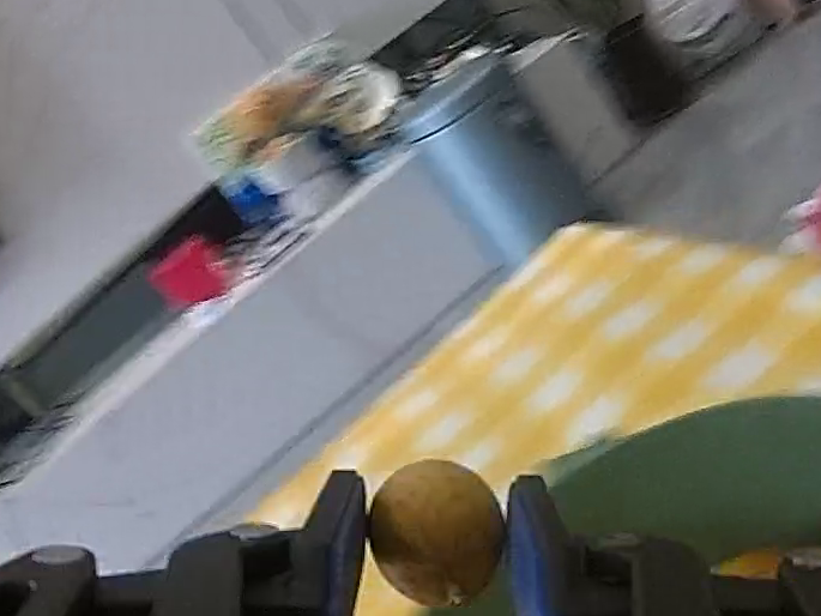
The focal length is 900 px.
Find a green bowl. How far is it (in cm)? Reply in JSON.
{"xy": [728, 479], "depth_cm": 26.7}
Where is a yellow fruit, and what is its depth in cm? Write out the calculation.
Position in the image: (435, 523)
Edge pixels: (436, 460), (436, 607)
Size in the image = 607 - 460 = 147 px
Physical size ≈ 2.4 cm
Depth = focal length × physical size / size in the image = 900 × 2.4 / 147 = 14.7 cm
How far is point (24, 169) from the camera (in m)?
1.734
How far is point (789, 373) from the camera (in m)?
0.376
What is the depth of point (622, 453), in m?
0.282
